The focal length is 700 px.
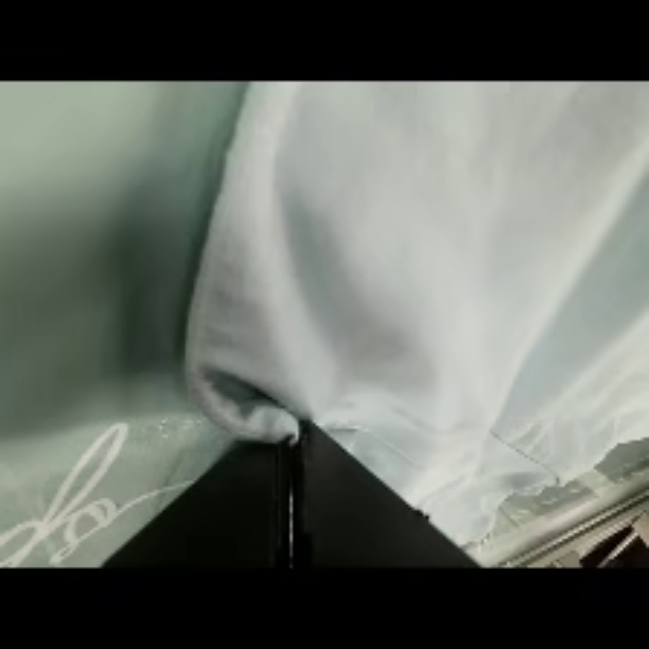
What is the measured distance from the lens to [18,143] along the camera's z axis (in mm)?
93

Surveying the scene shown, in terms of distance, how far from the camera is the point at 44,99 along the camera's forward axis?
91mm
